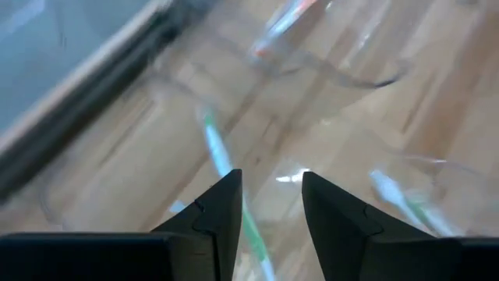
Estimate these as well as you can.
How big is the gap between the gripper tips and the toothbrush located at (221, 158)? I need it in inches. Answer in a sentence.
The gap from the gripper tips to the toothbrush located at (221, 158) is around 4.1 inches.
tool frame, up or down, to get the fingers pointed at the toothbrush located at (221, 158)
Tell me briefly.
Move down.
